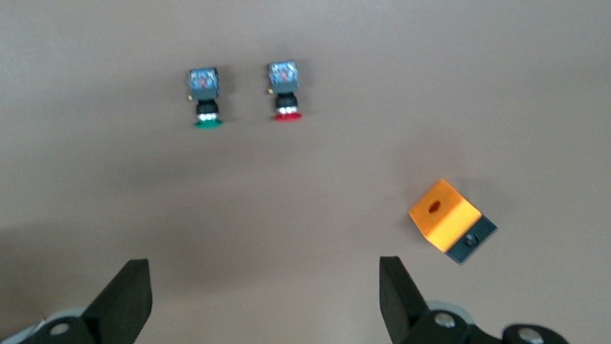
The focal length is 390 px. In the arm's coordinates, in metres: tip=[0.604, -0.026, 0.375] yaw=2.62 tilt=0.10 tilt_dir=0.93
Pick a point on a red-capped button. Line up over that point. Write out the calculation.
Red-capped button: at (285, 88)
Going straight down, the gripper lands at: (282, 109)
Error right in the image ≈ 0.005 m
Error up in the image ≈ 0.028 m
Image right, in the arm's axes = (cos(yaw), sin(yaw)) = (cos(2.62), sin(2.62)) = (-0.867, 0.498)
Image up, in the arm's axes = (-sin(yaw), cos(yaw)) = (-0.498, -0.867)
Move = error right × image right + error up × image up = 0.005 × (-0.867, 0.498) + 0.028 × (-0.498, -0.867) = (-0.018, -0.022) m
New position = tip + move = (0.604, -0.026) + (-0.018, -0.022) = (0.586, -0.048) m
Distance to move = √((-0.018)² + (-0.022)²) = 0.028 m
Already lined up (within 0.02 m)? 0.028 ≥ 0.02, so no
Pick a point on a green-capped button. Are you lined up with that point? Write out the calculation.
Green-capped button: at (205, 94)
Going straight down, the gripper lands at: (282, 109)
Error right in the image ≈ -0.099 m
Error up in the image ≈ 0.022 m
Image right, in the arm's axes = (cos(yaw), sin(yaw)) = (cos(2.62), sin(2.62)) = (-0.867, 0.498)
Image up, in the arm's axes = (-sin(yaw), cos(yaw)) = (-0.498, -0.867)
Move = error right × image right + error up × image up = -0.099 × (-0.867, 0.498) + 0.022 × (-0.498, -0.867) = (0.075, -0.068) m
New position = tip + move = (0.604, -0.026) + (0.075, -0.068) = (0.679, -0.094) m
Distance to move = √(0.075² + (-0.068)²) = 0.101 m
Lined up (within 0.02 m)? 0.101 ≥ 0.02, so no
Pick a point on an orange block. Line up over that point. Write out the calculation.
Orange block: at (450, 220)
Going straight down, the gripper lands at: (282, 109)
Error right in the image ≈ 0.212 m
Error up in the image ≈ -0.138 m
Image right, in the arm's axes = (cos(yaw), sin(yaw)) = (cos(2.62), sin(2.62)) = (-0.867, 0.498)
Image up, in the arm's axes = (-sin(yaw), cos(yaw)) = (-0.498, -0.867)
Move = error right × image right + error up × image up = 0.212 × (-0.867, 0.498) + (-0.138) × (-0.498, -0.867) = (-0.115, 0.225) m
New position = tip + move = (0.604, -0.026) + (-0.115, 0.225) = (0.489, 0.199) m
Distance to move = √((-0.115)² + 0.225²) = 0.253 m
Already lined up (within 0.02 m)? 0.253 ≥ 0.02, so no
